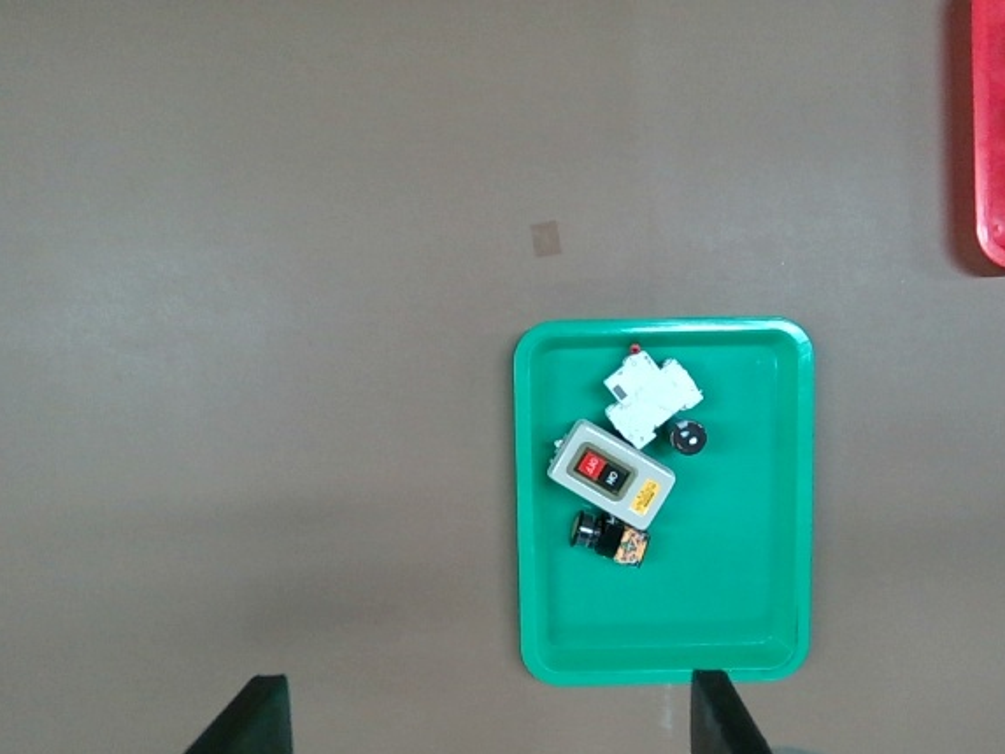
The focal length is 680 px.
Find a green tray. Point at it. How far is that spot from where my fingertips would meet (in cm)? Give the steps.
Where the fingertips would meet: pixel (494, 685), depth ≈ 16.4 cm
Green tray: pixel (716, 597), depth ≈ 63.6 cm
Ahead = object depth − fingertip depth = 63.6 − 16.4 = 47.2 cm
Right of the fingertips ≈ 17.8 cm
Down from the fingertips ≈ 9.6 cm
Distance = √(ahead² + right² + down²) = √(47.2² + 17.8² + 9.6²) = 51.4 cm
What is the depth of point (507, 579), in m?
0.64
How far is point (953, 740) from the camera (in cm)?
65.4
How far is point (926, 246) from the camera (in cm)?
60.9
